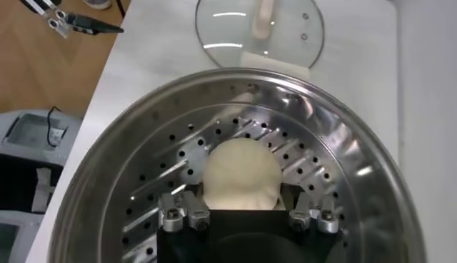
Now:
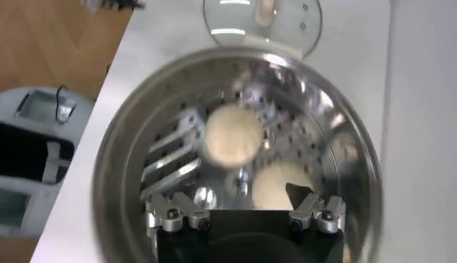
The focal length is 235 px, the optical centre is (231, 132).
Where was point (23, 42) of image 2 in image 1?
[16, 64]
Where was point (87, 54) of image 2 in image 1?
[81, 73]
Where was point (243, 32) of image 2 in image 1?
[239, 45]
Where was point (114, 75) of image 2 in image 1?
[99, 99]
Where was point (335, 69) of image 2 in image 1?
[341, 82]
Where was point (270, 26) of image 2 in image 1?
[269, 38]
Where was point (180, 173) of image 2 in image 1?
hidden
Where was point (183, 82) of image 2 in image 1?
[170, 111]
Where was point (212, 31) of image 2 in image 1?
[205, 46]
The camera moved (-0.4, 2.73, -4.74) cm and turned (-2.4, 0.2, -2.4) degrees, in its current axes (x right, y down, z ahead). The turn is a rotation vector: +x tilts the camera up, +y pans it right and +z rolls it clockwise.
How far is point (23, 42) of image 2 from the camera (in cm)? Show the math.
Same point in image 1: (16, 64)
Lens distortion: small
Corrected for the turn = (16, 64) rotated by (2.4, -0.2, 2.4) degrees = (15, 44)
Disparity in x = 15 − 23 = -8 px, too small to triangulate
Depth ≈ 121.9 cm
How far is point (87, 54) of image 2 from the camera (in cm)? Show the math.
Same point in image 1: (81, 73)
Lens distortion: small
Corrected for the turn = (81, 73) rotated by (2.4, -0.2, 2.4) degrees = (81, 56)
Disparity in x = 81 − 87 = -6 px, too small to triangulate
Depth ≈ 125.4 cm
